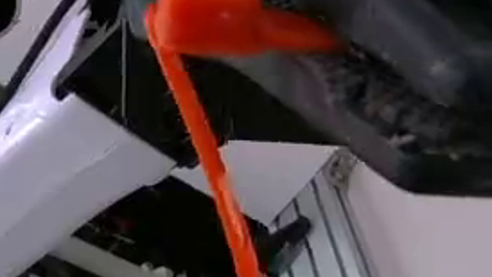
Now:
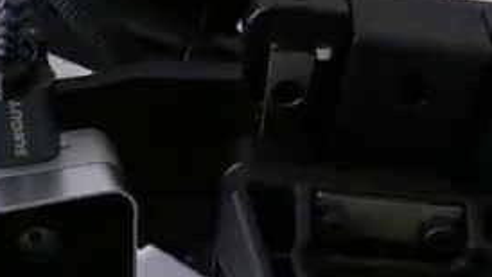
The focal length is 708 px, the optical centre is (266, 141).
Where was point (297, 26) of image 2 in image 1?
moved
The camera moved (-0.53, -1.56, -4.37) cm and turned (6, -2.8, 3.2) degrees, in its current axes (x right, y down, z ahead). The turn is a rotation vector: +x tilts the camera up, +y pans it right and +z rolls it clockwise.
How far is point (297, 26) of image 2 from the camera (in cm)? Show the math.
Match in image 1: it moved, so can't triangulate
Depth by eye ≈ 13.6 cm
